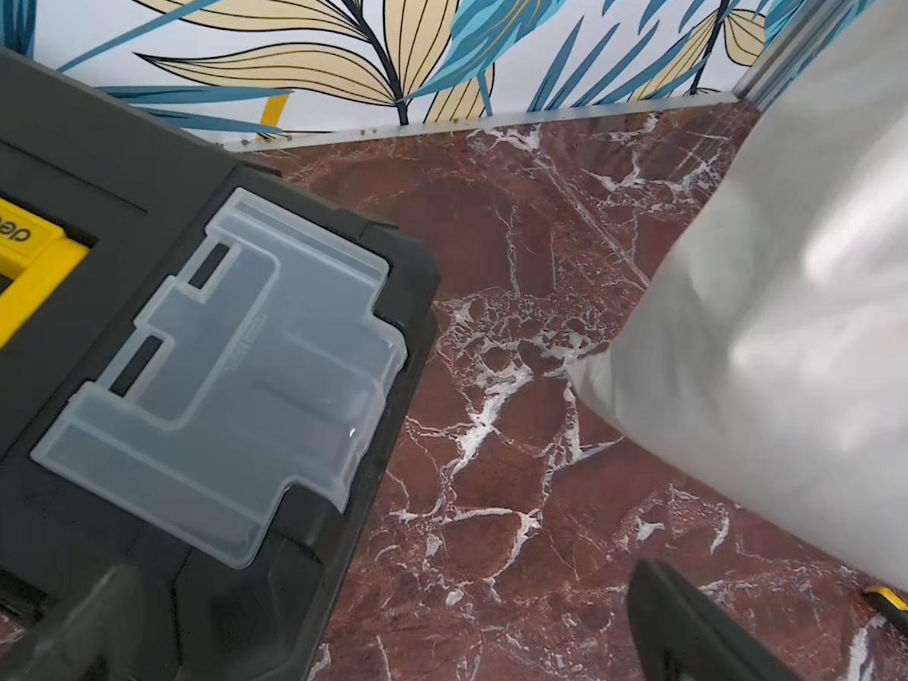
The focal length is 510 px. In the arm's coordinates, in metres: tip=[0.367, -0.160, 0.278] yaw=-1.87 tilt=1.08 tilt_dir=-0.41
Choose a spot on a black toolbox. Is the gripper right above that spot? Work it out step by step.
Black toolbox: at (162, 417)
Where the gripper would land: (312, 631)
Gap right in the picture ~ -0.064 m
Gap up in the picture ~ 0.057 m
Picture right, in the arm's axes = (cos(yaw), sin(yaw)) = (cos(-1.87), sin(-1.87)) = (-0.295, -0.956)
Picture up, in the arm's axes = (-sin(yaw), cos(yaw)) = (0.956, -0.295)
Move = gap right * picture right + gap up * picture up = -0.064 * (-0.295, -0.956) + 0.057 * (0.956, -0.295) = (0.073, 0.044) m
New position = tip + move = (0.367, -0.160) + (0.073, 0.044) = (0.440, -0.116) m
Distance to move = sqrt(0.073**2 + 0.044**2) = 0.085 m
Lined up (within 0.02 m)? 0.085 >= 0.02, so no
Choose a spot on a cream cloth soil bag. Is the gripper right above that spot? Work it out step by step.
Cream cloth soil bag: at (864, 350)
Where the gripper would land: (312, 631)
Gap right in the picture ~ 0.156 m
Gap up in the picture ~ 0.066 m
Picture right, in the arm's axes = (cos(yaw), sin(yaw)) = (cos(-1.87), sin(-1.87)) = (-0.295, -0.956)
Picture up, in the arm's axes = (-sin(yaw), cos(yaw)) = (0.956, -0.295)
Move = gap right * picture right + gap up * picture up = 0.156 * (-0.295, -0.956) + 0.066 * (0.956, -0.295) = (0.017, -0.169) m
New position = tip + move = (0.367, -0.160) + (0.017, -0.169) = (0.384, -0.329) m
Distance to move = sqrt(0.017**2 + (-0.169)**2) = 0.170 m
Lined up (within 0.02 m)? 0.170 >= 0.02, so no
